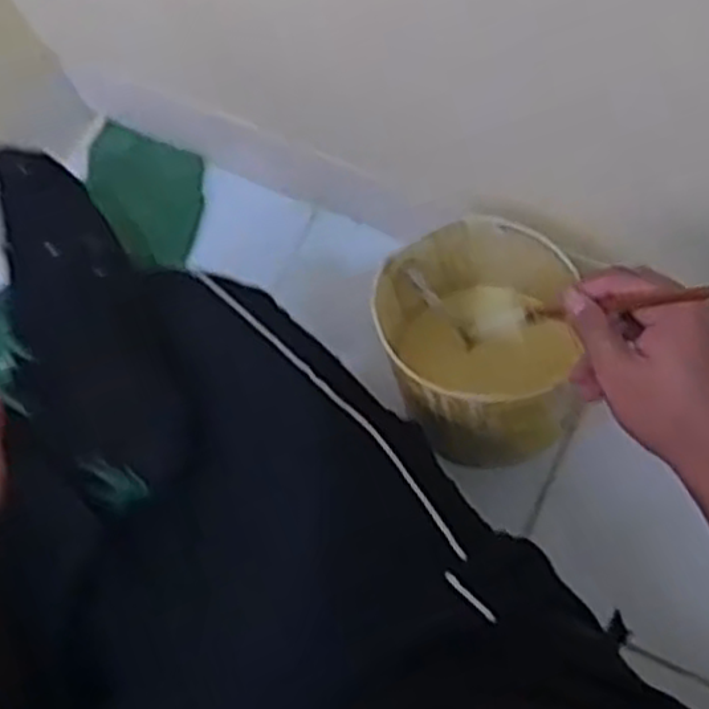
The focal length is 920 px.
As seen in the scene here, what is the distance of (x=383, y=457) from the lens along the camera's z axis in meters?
0.596

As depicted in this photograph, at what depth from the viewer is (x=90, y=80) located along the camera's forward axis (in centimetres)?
88.8

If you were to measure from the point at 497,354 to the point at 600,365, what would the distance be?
24.9cm

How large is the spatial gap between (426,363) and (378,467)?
0.172m

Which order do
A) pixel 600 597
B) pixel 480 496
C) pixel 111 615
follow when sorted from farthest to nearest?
pixel 600 597 > pixel 480 496 > pixel 111 615

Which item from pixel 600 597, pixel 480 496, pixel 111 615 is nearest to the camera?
pixel 111 615

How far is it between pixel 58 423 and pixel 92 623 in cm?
12.9

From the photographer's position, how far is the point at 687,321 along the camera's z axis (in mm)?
471

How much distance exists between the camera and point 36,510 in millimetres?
594

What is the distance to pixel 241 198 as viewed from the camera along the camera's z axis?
0.889 metres

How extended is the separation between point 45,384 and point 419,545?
26.3 cm

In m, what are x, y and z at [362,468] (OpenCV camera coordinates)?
(0.007, 0.073, 0.592)

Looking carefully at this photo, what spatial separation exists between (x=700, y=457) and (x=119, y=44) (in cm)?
58.5

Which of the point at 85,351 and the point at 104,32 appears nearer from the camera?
the point at 85,351

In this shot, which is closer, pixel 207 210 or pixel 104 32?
pixel 104 32

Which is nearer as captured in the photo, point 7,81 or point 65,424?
point 65,424

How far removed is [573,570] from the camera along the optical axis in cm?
84.9

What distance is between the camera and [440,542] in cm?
57.2

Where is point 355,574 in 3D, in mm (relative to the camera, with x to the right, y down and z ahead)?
(3, 132, 555)

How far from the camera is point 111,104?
0.914 m

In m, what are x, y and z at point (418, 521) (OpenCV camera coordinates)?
(0.042, 0.104, 0.575)

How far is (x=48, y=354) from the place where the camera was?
24.42 inches

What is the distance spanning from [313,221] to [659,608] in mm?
482
